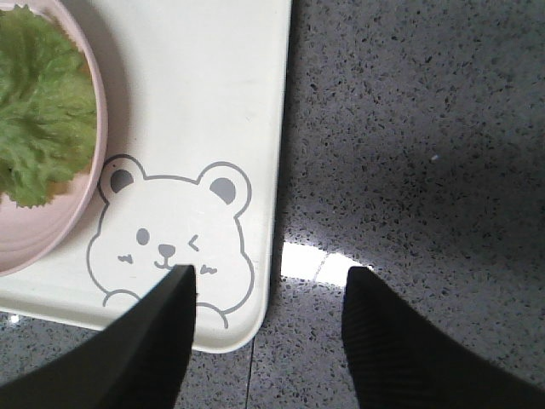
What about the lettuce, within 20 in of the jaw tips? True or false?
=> True
